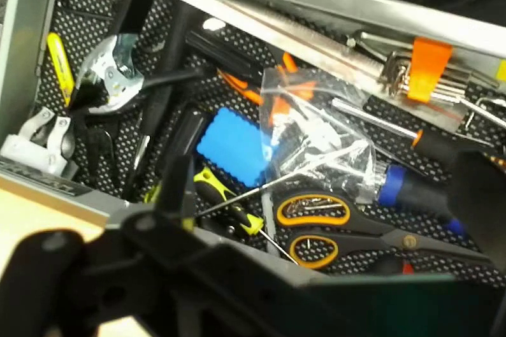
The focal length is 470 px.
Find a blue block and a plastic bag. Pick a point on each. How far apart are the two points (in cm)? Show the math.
Blue block: at (234, 145), depth ≈ 42.8 cm
Plastic bag: at (321, 137), depth ≈ 40.8 cm
Offset across the image ≈ 7.7 cm
Depth offset = 42.8 - 40.8 = 2.0 cm
Total distance = sqrt(offset across the image^2 + depth offset^2) = sqrt(7.7^2 + 2.0^2) = 8.0 cm
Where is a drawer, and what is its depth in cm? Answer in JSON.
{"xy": [16, 50], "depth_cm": 46.4}
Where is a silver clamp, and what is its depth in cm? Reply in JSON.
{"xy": [113, 75], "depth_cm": 43.8}
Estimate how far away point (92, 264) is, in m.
0.103
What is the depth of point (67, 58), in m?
0.486
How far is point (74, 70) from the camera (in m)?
0.485
